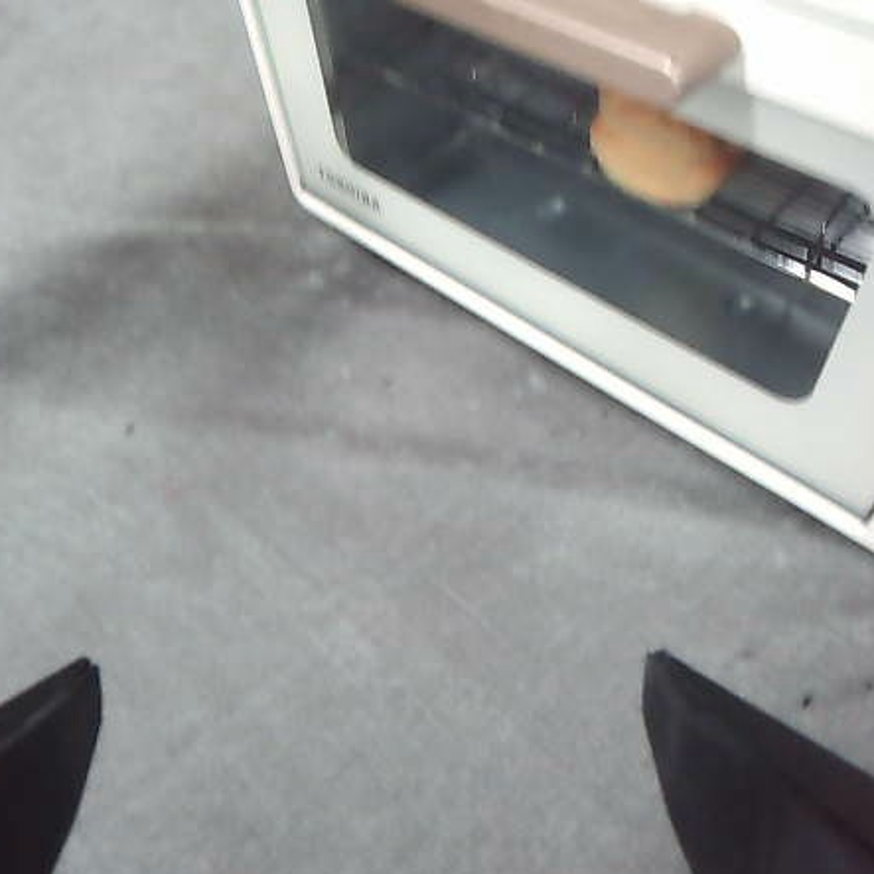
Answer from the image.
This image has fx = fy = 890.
As seen in the photo, from the bread the gripper is off to the left.
Gripper direction (vertical, image) to get away from the bread: down.
best vertical move in the frame to get away from the handle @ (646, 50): down
The gripper backs away from the handle by moving to the left.
